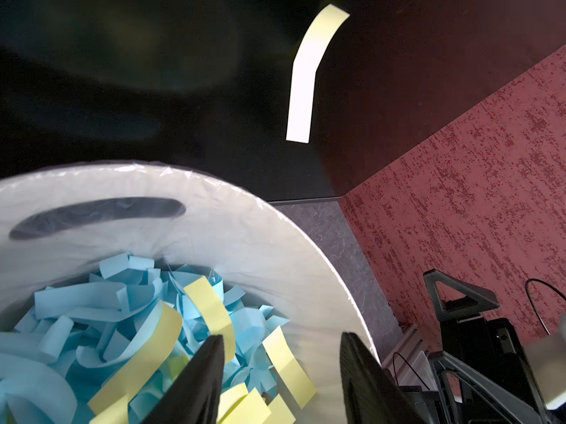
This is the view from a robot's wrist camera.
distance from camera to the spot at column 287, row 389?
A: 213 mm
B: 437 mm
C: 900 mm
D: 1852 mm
A

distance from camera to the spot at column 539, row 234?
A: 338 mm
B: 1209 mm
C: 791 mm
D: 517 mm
D

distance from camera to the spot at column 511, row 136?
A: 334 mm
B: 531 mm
B

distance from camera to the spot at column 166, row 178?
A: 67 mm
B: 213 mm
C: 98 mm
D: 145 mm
D

